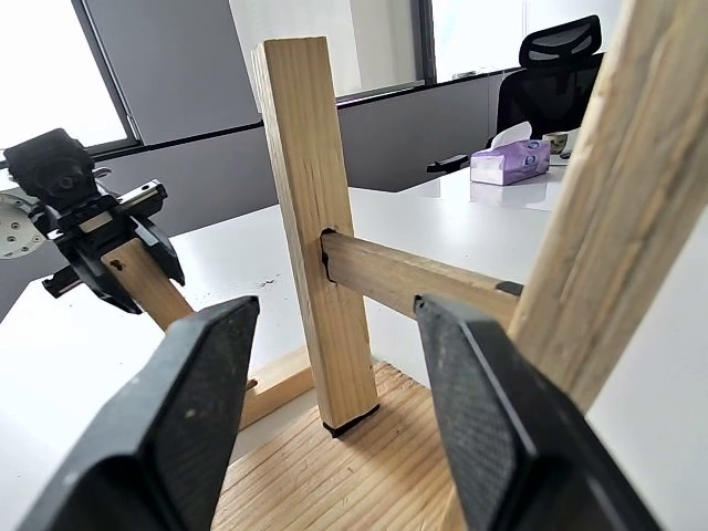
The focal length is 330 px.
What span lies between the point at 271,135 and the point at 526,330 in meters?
0.148

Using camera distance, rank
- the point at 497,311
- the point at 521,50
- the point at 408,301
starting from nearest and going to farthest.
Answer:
the point at 497,311, the point at 408,301, the point at 521,50

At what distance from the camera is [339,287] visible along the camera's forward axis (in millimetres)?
188

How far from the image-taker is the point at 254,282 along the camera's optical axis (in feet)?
1.596

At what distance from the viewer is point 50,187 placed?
19.3 centimetres

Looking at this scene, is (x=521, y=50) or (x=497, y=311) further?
(x=521, y=50)

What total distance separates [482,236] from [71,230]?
454 millimetres

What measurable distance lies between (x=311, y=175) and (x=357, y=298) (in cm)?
7.1

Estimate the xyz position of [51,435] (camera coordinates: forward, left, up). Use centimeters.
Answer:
(28.2, 24.8, -12.8)

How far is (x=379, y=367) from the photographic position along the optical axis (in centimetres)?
24.5

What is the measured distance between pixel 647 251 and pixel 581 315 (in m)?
0.018

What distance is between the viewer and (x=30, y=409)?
0.317 metres

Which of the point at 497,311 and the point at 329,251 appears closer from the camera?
the point at 497,311

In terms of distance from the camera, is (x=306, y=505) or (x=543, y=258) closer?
(x=543, y=258)

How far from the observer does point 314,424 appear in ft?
0.696

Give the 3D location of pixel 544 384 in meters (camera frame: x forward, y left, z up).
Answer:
(0.061, -0.037, -0.018)

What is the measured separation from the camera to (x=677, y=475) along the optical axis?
0.543ft

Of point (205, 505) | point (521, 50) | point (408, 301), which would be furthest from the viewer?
point (521, 50)

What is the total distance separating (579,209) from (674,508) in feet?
0.602

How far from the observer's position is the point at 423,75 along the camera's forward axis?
6.051 ft

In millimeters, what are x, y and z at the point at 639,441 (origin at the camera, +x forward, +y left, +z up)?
(185, -164, -87)

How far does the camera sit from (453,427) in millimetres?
80

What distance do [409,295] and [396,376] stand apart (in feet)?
0.375
